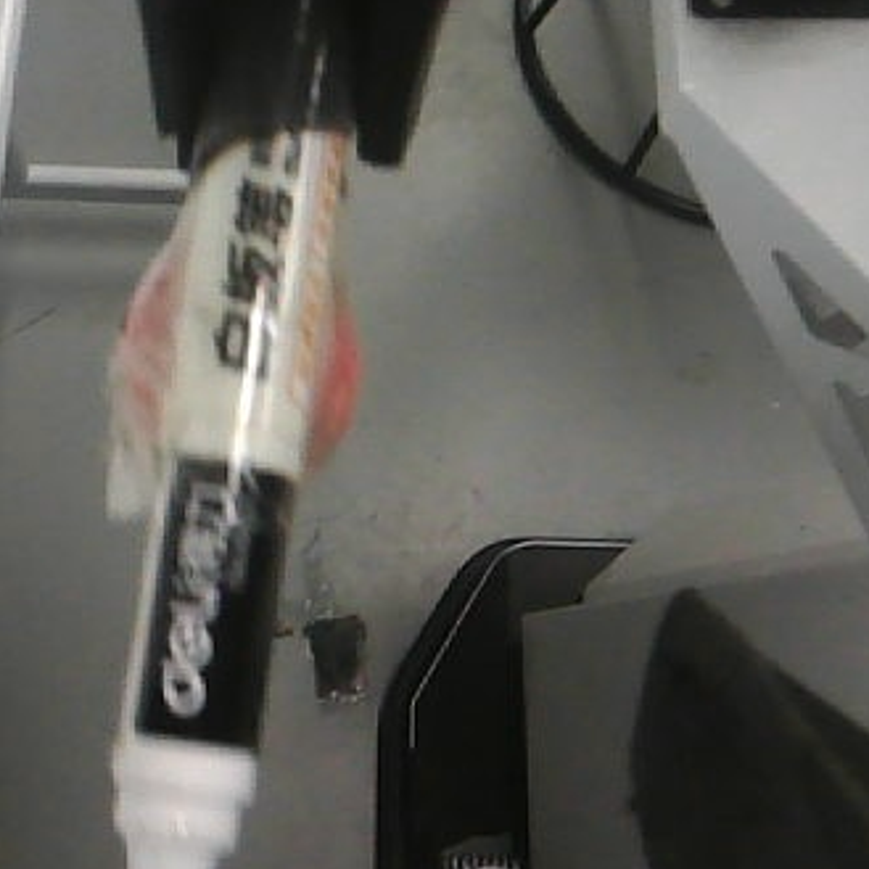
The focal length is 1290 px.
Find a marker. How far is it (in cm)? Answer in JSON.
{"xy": [254, 312], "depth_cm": 12.7}
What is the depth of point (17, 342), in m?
1.215
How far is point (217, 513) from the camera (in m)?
0.111
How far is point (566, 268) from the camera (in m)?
1.253
